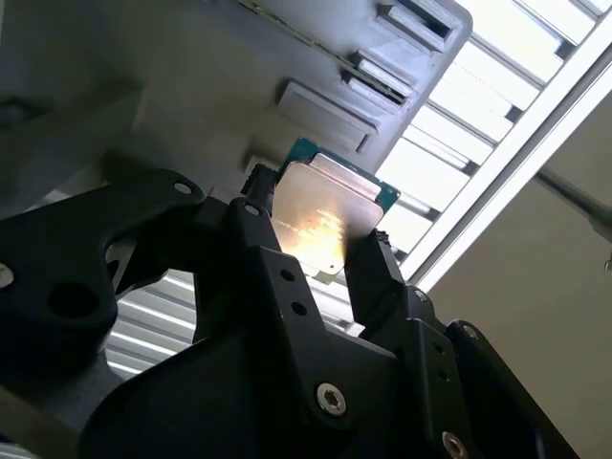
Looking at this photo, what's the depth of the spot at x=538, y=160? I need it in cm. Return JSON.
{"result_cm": 24.4}
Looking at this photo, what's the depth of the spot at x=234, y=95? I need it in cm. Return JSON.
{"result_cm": 21.4}
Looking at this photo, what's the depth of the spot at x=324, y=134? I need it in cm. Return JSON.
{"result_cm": 22.1}
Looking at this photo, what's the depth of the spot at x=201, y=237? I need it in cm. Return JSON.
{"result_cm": 10.7}
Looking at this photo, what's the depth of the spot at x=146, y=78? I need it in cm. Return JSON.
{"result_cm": 20.9}
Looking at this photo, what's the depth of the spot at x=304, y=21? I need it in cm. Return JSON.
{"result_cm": 19.6}
